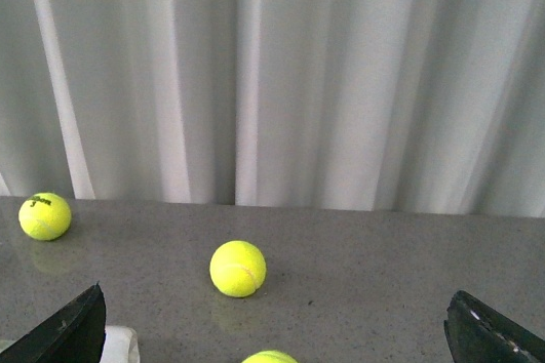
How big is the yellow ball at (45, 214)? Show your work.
Real span: about 6.7 cm
Edge pixels: (45, 193), (45, 240)
Span in the image = 240 - 193 = 47 px
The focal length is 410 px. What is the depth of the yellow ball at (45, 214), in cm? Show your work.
Distance = focal length * real span / span in the image = 410 * 6.7 / 47 = 58.4 cm
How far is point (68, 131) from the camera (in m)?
0.635
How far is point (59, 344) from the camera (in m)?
0.077
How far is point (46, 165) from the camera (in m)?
0.722
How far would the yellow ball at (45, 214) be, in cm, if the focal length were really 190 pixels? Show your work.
Distance = focal length * real span / span in the image = 190 * 6.7 / 47 = 27.1 cm
